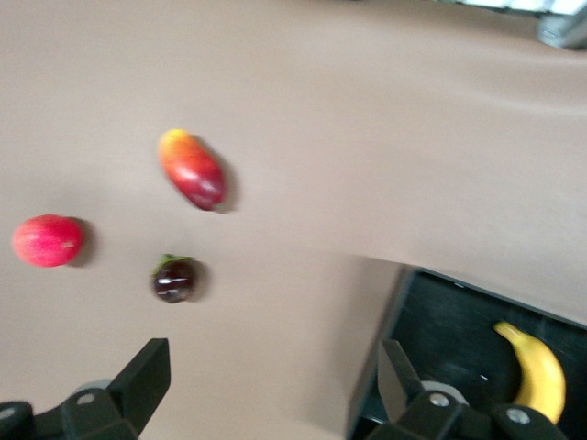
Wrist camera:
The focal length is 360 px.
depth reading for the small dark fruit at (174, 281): 0.470m
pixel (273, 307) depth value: 0.504m
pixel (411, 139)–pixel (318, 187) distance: 0.137m
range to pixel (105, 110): 0.529m
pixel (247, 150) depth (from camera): 0.501m
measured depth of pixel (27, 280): 0.559m
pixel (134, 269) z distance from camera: 0.532m
